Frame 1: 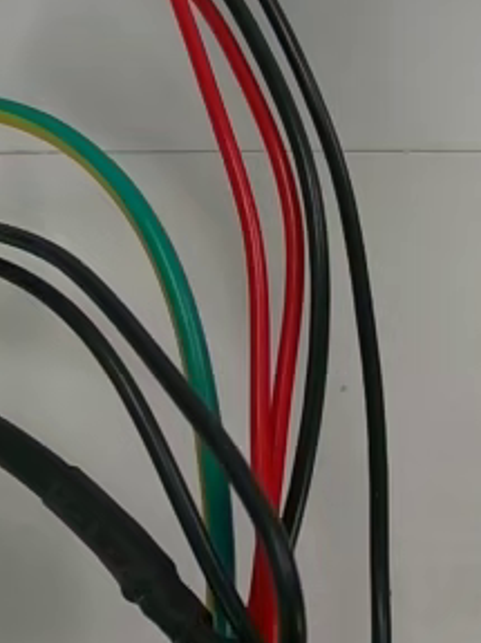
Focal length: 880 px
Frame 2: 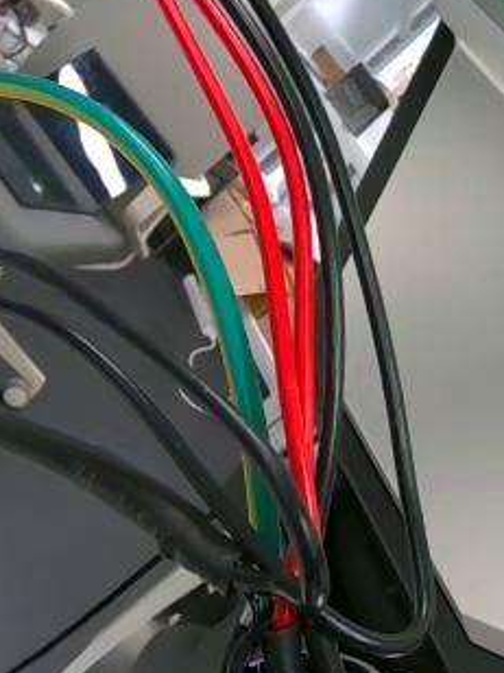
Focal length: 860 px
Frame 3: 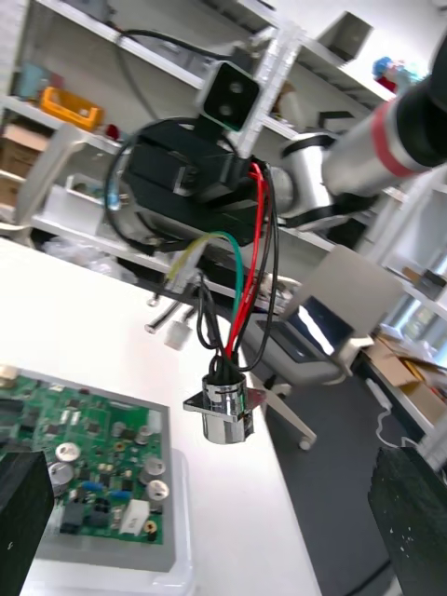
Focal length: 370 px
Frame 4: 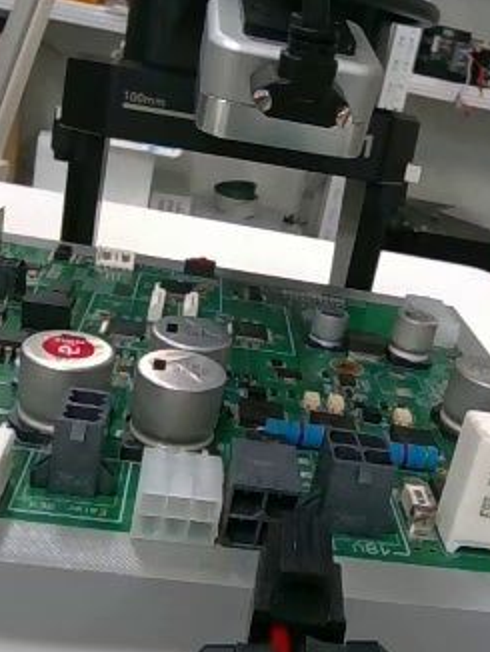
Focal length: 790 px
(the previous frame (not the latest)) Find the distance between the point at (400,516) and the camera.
Roughly 8.6 centimeters from the viewpoint.

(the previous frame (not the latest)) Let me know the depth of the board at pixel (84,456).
30.5 centimeters.

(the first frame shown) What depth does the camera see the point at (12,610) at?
13.6 centimeters or so.

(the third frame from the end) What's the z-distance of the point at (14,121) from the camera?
Roughly 181.0 centimeters.

